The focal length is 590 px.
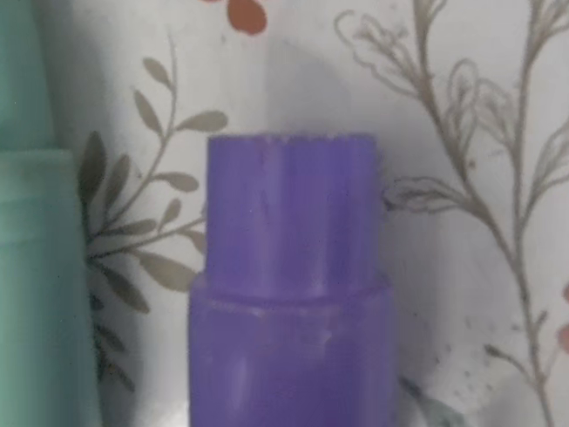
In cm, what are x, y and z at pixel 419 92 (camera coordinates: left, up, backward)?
(-2.2, 1.8, -9.6)

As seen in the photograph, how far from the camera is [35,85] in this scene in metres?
0.10

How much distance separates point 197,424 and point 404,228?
0.04 metres

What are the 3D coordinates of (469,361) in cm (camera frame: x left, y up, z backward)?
(-3.2, -2.4, -10.1)

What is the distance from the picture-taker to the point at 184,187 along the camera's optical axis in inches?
4.30

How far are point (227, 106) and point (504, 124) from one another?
0.05 m

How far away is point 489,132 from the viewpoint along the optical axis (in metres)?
0.09

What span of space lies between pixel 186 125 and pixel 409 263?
4.6 centimetres

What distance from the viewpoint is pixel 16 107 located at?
93mm

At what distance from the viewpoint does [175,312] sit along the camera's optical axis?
11.3 centimetres

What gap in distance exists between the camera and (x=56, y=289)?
9.6cm

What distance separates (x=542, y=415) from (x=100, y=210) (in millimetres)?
88

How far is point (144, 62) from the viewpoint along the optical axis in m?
0.11

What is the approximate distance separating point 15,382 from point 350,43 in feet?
0.24

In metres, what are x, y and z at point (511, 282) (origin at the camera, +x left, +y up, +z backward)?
(-0.038, -0.011, -0.097)

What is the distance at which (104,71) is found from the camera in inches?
4.32

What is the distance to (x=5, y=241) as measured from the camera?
3.54 inches
